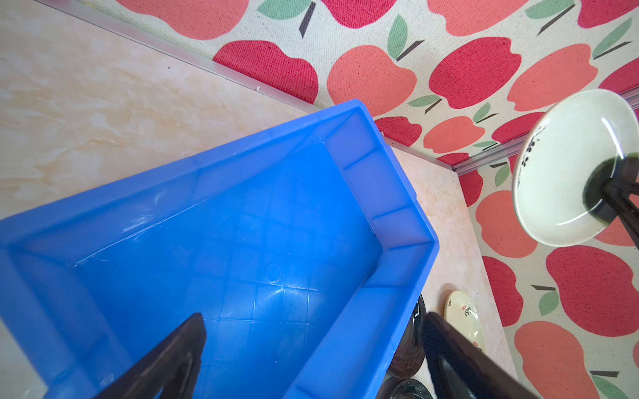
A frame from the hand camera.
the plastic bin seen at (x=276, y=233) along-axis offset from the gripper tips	17 centimeters
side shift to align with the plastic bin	left 5 centimeters
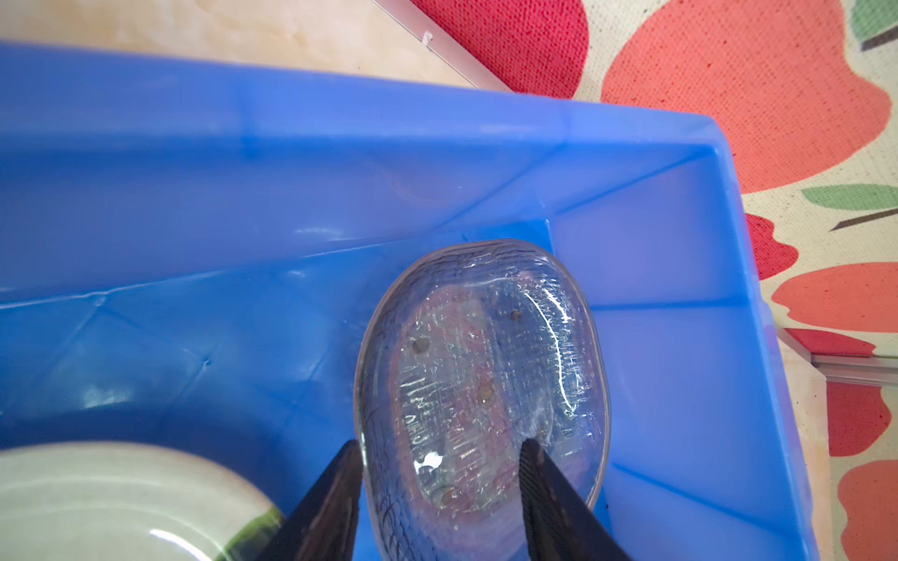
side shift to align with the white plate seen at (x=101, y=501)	left 10 centimeters
